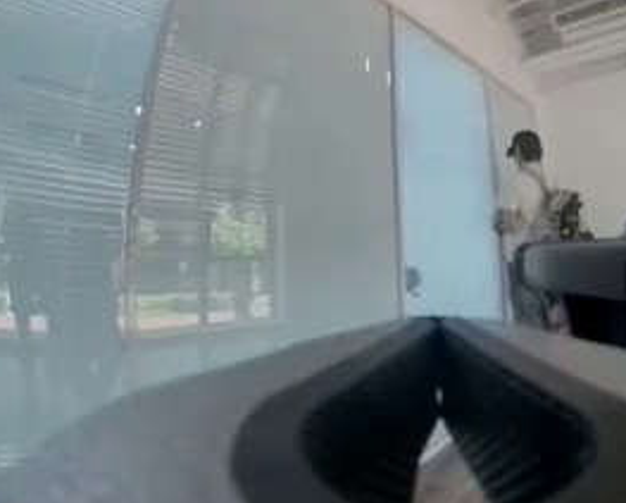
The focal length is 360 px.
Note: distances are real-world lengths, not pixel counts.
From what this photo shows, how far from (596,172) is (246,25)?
2974 mm

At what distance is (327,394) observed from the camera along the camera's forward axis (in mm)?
76

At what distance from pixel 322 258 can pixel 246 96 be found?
1.976 feet

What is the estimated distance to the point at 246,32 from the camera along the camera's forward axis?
1.084 metres

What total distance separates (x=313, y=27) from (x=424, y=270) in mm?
1166

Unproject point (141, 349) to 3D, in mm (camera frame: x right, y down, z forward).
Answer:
(-443, 262, 975)

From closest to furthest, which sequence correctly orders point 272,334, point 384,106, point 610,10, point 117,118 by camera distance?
point 117,118, point 272,334, point 384,106, point 610,10

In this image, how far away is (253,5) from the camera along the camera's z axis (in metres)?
1.086

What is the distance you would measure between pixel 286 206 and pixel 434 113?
1025 mm

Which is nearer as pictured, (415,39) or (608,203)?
(415,39)

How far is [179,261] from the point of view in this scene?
1026 mm

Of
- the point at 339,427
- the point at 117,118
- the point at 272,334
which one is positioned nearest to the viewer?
the point at 339,427

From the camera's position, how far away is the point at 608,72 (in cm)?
218.5

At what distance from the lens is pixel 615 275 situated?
0.486 feet

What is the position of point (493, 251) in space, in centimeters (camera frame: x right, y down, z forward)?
(107.1, 4.3, 202.3)

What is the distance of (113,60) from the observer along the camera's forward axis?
872 mm

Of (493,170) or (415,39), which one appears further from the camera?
(493,170)

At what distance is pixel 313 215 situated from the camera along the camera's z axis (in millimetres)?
1273

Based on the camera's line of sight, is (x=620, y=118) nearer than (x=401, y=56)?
No

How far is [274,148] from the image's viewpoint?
118.0 centimetres

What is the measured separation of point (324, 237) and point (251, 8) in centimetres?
84.5

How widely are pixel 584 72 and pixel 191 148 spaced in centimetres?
332.3

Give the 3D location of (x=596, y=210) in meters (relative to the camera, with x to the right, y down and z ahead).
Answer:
(2.358, -0.209, 2.451)
